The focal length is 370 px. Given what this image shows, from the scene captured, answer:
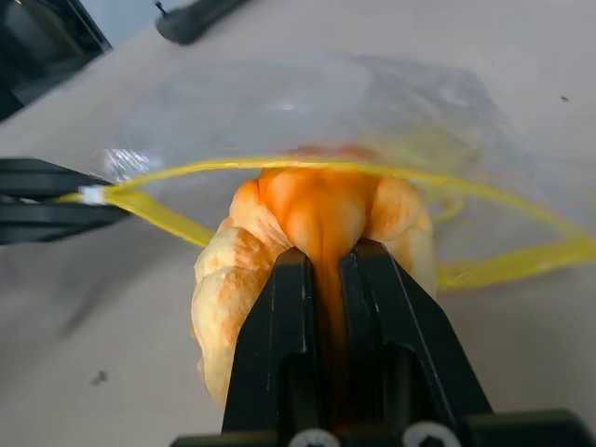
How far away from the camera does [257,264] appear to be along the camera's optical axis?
0.301 ft

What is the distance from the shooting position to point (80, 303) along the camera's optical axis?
0.675 ft

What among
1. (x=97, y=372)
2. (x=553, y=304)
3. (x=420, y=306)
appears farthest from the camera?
(x=97, y=372)

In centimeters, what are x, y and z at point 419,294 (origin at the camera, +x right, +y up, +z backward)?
(2.2, -1.4, -6.8)

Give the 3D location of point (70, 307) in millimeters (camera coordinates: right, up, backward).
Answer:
(-132, -50, -206)

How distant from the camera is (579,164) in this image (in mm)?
153

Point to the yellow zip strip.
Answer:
(168, 215)

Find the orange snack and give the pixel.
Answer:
[311, 243]

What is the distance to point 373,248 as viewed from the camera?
8.4 cm

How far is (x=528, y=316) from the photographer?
0.122 metres

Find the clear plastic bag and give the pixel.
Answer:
(279, 103)

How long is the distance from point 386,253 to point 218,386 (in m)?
0.048

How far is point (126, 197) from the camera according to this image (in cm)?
13.6

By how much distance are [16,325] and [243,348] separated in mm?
222

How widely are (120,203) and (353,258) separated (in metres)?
0.097

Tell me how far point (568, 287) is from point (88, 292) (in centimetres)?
23.3

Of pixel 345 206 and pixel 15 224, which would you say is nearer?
pixel 345 206

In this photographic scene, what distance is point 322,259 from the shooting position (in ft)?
0.269

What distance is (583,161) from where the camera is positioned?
0.154 metres

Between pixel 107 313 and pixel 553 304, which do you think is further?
pixel 107 313
